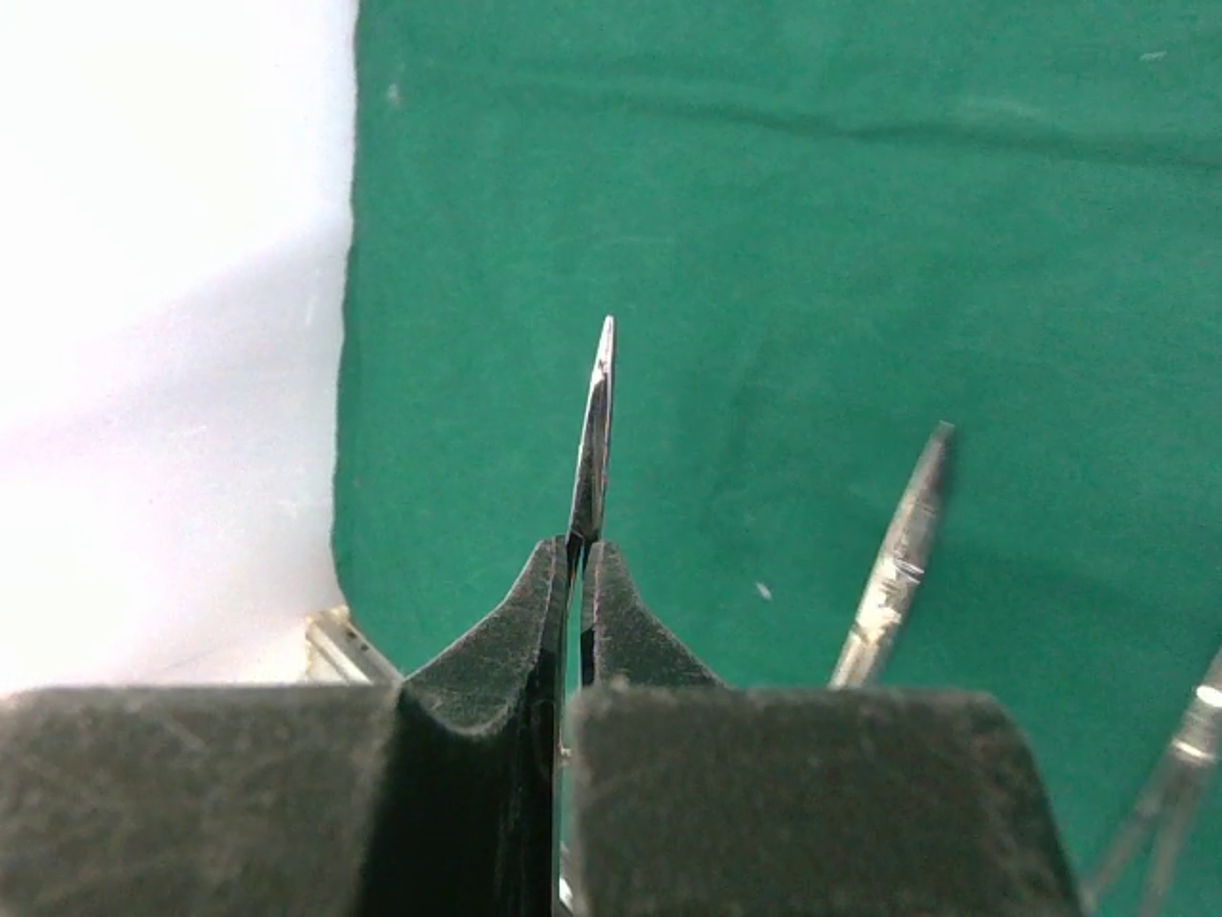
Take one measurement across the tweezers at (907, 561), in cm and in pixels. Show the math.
True span ≈ 1.2 cm
Edges: (880, 551), (925, 568)
Apparent span = √((925 − 880)² + (568 − 551)²) = 48 px
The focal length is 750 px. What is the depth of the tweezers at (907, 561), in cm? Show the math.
Depth = focal length × true span ÷ apparent span = 750 × 1.2 ÷ 48 = 18.8 cm
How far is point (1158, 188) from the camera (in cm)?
14.7
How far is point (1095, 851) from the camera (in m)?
0.174
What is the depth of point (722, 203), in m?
0.220
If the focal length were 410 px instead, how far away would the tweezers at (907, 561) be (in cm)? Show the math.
Depth = focal length × true span ÷ apparent span = 410 × 1.2 ÷ 48 = 10.2 cm
